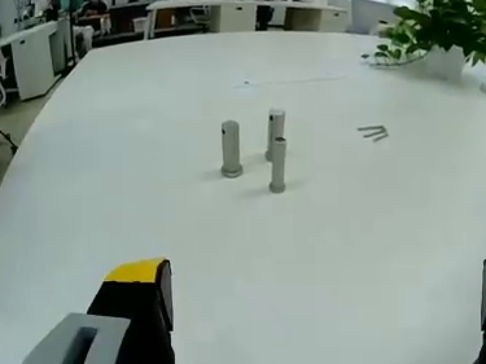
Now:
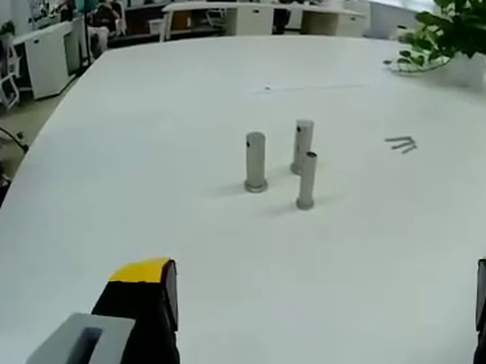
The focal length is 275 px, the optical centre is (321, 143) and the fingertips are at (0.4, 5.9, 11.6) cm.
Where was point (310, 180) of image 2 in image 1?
[281, 165]
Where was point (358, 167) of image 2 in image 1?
[330, 155]
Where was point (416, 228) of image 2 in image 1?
[386, 213]
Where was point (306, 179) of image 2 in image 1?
[277, 164]
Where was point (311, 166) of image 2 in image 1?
[281, 151]
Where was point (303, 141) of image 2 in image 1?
[276, 130]
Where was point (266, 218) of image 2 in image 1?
[241, 202]
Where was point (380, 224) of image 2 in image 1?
[350, 207]
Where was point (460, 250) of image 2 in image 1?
[433, 237]
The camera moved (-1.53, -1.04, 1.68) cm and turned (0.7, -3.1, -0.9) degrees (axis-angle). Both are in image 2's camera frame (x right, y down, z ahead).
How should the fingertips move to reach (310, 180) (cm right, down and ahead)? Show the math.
In image 1: (281, 165)
Lens distortion: small
Without the rotation = (281, 165) rotated by (-0.7, 3.1, 0.9) degrees = (296, 168)
Disparity in x = 296 - 310 = -14 px
Pixels from centre = 296 - 321 = -25 px
Depth = (focal length * move right - pixels from centre * move ahead) / disparity = (275 * (-1.53) - (-25) * 1.68) / (-14) = (-420.75 - (-42)) / (-14) = -378.75 / (-14) = 27.1 cm
Right of the camera = (x - centre x) * depth / focal length = (310 - 321) * 27.1 / 275 = -1.1 cm
Down from the camera = (y - centre y) * depth / focal length = (180 - 143) * 27.1 / 275 = 3.6 cm
From the fingertips = (right, down, depth) - fingertips = (-1.1, 3.6, 27.1) - (0.4, 5.9, 11.6) = (-1.5, -2.3, 15.5) cm
Is that point where the fingertips would close? no
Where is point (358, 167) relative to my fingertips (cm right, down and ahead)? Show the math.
In image 1: (330, 155)
Lens distortion: too large to triangulate
Estimated depth: about 35.6 cm
Right of the camera = (x - centre x) * depth / focal length = (358 - 321) * 35.6 / 275 = 4.8 cm
Down from the camera = (y - centre y) * depth / focal length = (167 - 143) * 35.6 / 275 = 3.1 cm
From the fingertips = (right, down, depth) - fingertips = (4.8, 3.1, 35.6) - (0.4, 5.9, 11.6) = (4.4, -2.8, 24.0) cm
Is that point where the fingertips would close? no
